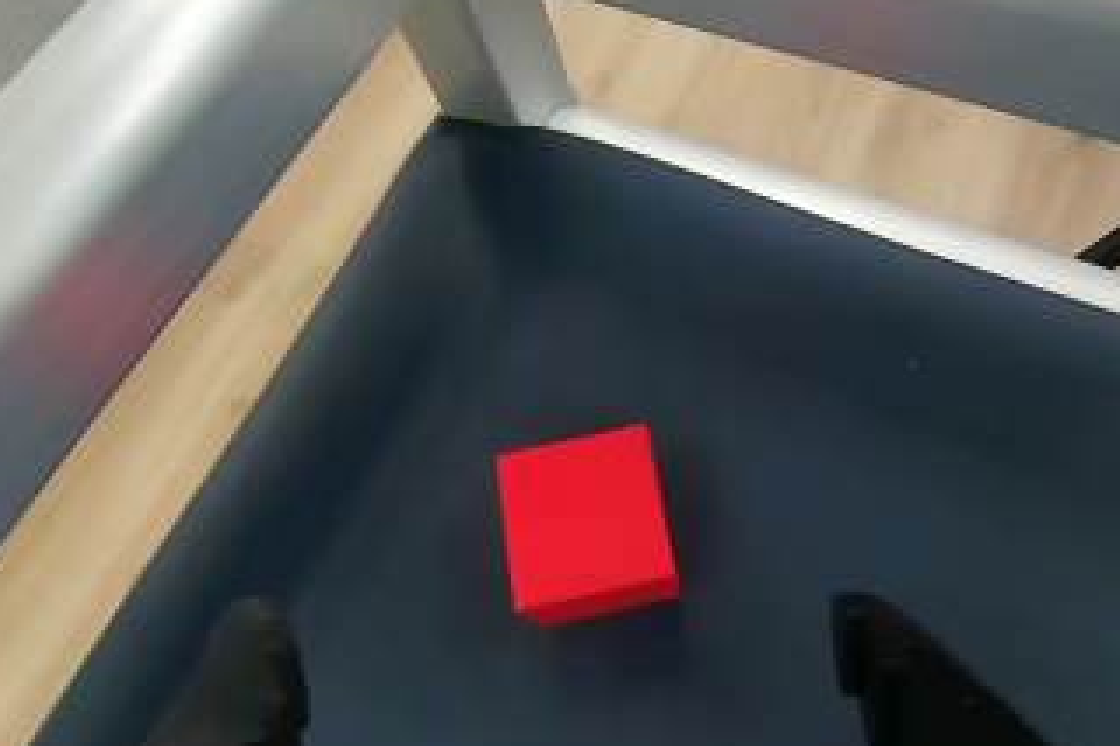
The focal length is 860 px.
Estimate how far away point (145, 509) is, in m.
1.035
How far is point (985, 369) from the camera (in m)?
0.193
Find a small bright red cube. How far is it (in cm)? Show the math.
Pixel: (582, 527)
Edges: (504, 545), (665, 511)
Size in pixels = √((665 - 504)² + (545 - 511)²) = 165 px
Real size ≈ 3.0 cm
Distance from the camera = focal length × real size / size in pixels = 860 × 3.0 / 165 = 15.6 cm
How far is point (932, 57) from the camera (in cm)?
14.4
